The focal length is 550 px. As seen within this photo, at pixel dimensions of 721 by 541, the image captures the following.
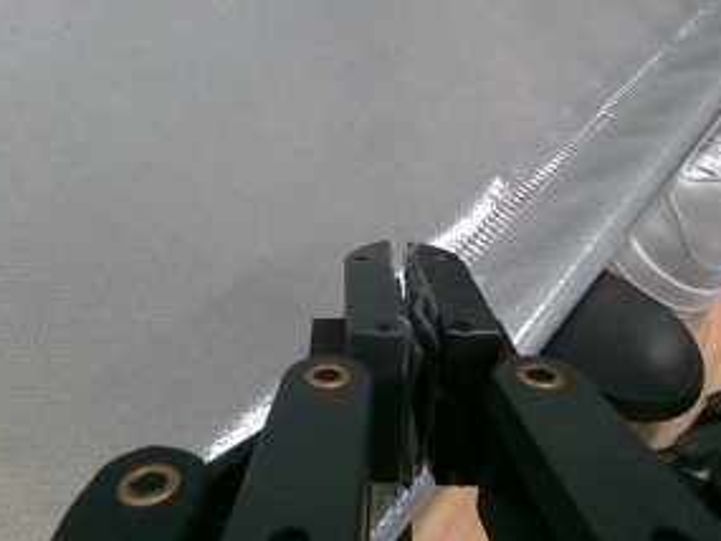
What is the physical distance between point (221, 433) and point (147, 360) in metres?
0.032

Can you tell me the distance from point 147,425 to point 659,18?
8.38 inches

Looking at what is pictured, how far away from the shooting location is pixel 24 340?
122mm

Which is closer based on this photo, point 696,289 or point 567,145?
point 567,145

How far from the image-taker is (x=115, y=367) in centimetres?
12.3

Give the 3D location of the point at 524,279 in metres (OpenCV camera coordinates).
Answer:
(0.037, 0.002, 0.127)

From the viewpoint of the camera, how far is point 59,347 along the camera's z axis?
12.3 cm

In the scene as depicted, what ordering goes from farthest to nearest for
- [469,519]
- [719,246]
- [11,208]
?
[719,246] > [469,519] > [11,208]

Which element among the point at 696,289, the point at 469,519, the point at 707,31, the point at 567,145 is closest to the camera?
the point at 567,145

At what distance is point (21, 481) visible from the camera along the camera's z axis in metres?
0.094

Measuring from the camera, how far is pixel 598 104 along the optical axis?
170 millimetres

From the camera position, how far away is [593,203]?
0.461 feet

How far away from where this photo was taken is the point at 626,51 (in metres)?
0.186

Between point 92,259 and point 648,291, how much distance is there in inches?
13.22

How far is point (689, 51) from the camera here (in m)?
0.186

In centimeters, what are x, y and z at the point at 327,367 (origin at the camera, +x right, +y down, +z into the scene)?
(-0.4, 1.3, 7.4)

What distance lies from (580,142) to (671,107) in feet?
0.105

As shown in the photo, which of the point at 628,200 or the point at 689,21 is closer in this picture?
the point at 628,200

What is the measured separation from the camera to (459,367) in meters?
0.079

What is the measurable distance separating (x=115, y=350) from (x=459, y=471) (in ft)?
0.274

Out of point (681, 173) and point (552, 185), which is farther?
point (681, 173)

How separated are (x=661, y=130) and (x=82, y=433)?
167 millimetres

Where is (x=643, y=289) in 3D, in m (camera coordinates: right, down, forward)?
(0.182, 0.012, 0.357)
